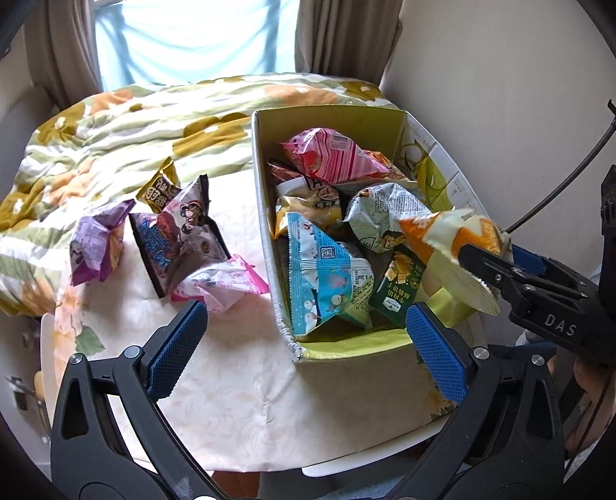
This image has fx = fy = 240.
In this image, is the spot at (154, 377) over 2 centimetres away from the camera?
yep

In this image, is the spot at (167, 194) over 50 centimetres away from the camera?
nope

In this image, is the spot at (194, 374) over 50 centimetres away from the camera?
nope

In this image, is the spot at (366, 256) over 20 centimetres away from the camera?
yep

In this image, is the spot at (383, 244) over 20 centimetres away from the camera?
yep

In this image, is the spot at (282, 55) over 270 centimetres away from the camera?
nope

